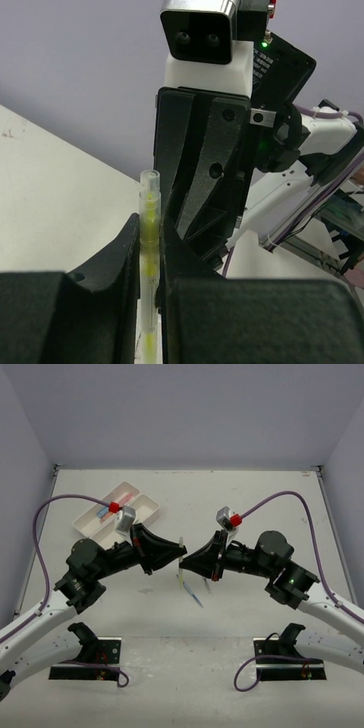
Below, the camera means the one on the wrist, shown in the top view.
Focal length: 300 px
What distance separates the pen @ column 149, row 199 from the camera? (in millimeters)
approximately 142 mm
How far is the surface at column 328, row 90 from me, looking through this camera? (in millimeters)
approximately 660 mm
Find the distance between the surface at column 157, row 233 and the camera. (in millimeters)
approximately 145 mm
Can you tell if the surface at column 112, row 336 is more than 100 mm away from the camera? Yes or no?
no
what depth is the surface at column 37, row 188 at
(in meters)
approximately 0.598 m
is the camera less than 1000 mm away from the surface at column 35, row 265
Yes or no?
yes
